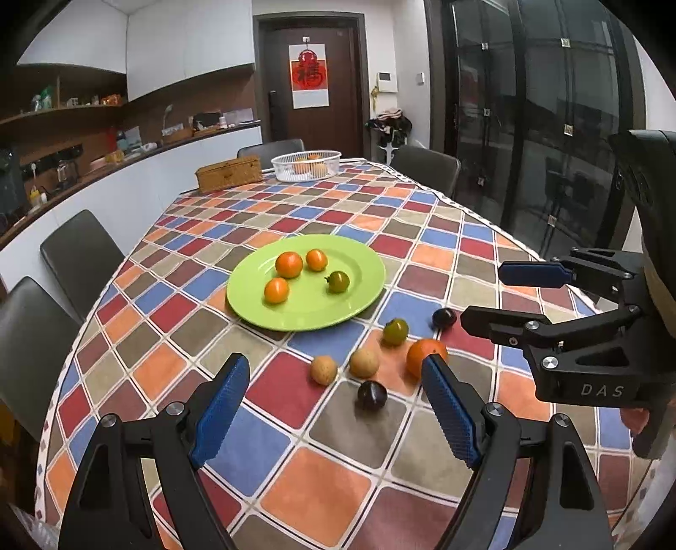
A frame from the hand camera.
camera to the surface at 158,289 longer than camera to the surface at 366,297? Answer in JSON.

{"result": true}

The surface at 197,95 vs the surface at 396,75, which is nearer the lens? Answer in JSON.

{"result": "surface at 197,95"}

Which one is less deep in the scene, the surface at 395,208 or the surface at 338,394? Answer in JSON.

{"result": "surface at 338,394"}

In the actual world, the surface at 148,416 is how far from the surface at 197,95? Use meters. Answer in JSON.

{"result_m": 2.319}

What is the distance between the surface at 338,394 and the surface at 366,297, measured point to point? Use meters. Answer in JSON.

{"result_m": 0.124}

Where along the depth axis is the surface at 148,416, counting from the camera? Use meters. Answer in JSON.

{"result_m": 0.199}

